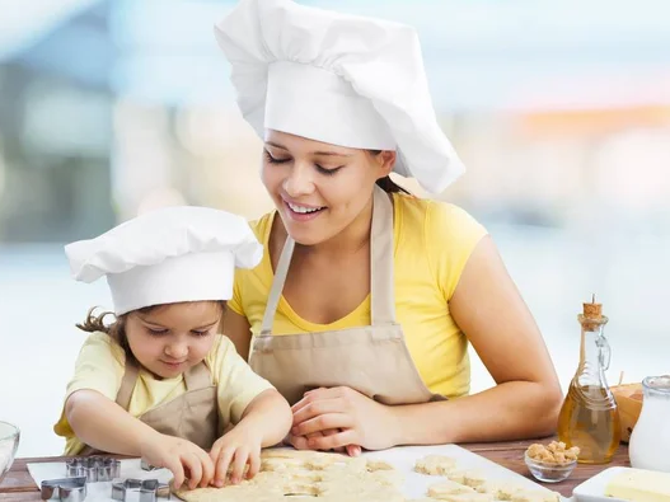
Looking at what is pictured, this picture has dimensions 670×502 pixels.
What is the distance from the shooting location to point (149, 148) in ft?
14.1

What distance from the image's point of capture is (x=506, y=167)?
474cm

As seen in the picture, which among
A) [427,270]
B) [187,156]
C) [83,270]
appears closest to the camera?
[83,270]

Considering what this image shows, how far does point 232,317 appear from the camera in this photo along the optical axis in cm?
212

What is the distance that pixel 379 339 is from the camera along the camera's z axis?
74.8 inches

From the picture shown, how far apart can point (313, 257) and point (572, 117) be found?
308cm

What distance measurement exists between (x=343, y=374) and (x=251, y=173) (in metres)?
2.57

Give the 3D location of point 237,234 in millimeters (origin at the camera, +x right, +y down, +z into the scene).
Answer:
(-162, -27, 1695)

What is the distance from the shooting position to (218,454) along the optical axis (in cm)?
154

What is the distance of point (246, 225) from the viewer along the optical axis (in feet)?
5.65

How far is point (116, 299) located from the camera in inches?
68.2

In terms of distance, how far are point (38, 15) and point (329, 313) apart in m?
2.88

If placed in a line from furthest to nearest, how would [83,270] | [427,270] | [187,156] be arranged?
[187,156] → [427,270] → [83,270]

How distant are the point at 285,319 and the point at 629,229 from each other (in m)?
3.28

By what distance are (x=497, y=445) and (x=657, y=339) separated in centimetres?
337

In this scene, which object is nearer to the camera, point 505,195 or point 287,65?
point 287,65

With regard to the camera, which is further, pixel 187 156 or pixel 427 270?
pixel 187 156

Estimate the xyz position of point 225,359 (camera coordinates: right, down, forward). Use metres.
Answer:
(-0.20, 0.20, 1.85)

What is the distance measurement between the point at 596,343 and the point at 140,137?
3061 millimetres

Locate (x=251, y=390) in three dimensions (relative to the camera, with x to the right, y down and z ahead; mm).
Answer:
(-147, 245, 1788)

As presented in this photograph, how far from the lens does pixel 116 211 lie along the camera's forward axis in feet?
13.8

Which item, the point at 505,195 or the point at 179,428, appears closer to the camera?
the point at 179,428

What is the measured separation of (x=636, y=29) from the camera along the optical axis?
4.95 meters
